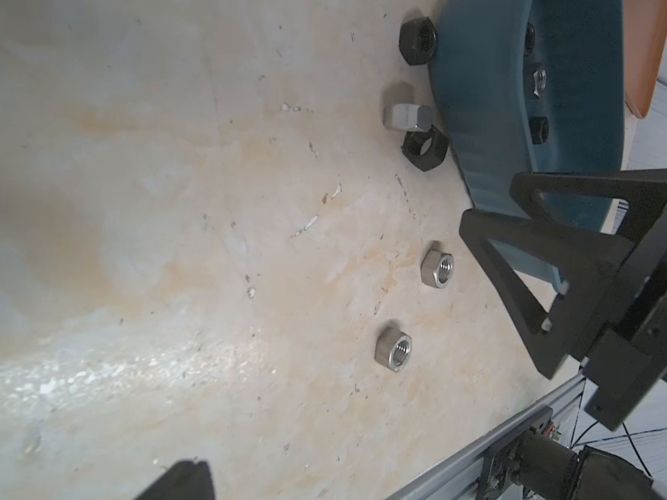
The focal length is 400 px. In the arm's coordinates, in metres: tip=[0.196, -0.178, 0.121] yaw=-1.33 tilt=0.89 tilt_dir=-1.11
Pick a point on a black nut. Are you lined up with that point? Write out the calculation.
Black nut: pixel (417, 31)
Spot straight below the gripper: (179, 322)
Gap right in the picture ≈ 0.137 m
Gap up in the picture ≈ 0.115 m
Picture right, in the arm's axes = (cos(yaw), sin(yaw)) = (cos(-1.33), sin(-1.33)) = (0.238, -0.971)
Picture up, in the arm's axes = (-sin(yaw), cos(yaw)) = (0.971, 0.238)
Move = gap right × picture right + gap up × picture up = 0.137 × (0.238, -0.971) + 0.115 × (0.971, 0.238) = (0.144, -0.106) m
Target = tip + move = (0.196, -0.178) + (0.144, -0.106) = (0.340, -0.284) m
Length of the move = √(0.144² + (-0.106)²) = 0.179 m
Lined up (within 0.02 m)? 0.179 ≥ 0.02, so no
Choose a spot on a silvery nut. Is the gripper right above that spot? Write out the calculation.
Silvery nut: pixel (405, 115)
Spot straight below the gripper: (179, 322)
Gap right in the picture ≈ 0.122 m
Gap up in the picture ≈ 0.073 m
Picture right, in the arm's axes = (cos(yaw), sin(yaw)) = (cos(-1.33), sin(-1.33)) = (0.238, -0.971)
Picture up, in the arm's axes = (-sin(yaw), cos(yaw)) = (0.971, 0.238)
Move = gap right × picture right + gap up × picture up = 0.122 × (0.238, -0.971) + 0.073 × (0.971, 0.238) = (0.100, -0.101) m
Target = tip + move = (0.196, -0.178) + (0.100, -0.101) = (0.296, -0.279) m
Length of the move = √(0.100² + (-0.101)²) = 0.142 m
Lined up (within 0.02 m)? 0.142 ≥ 0.02, so no
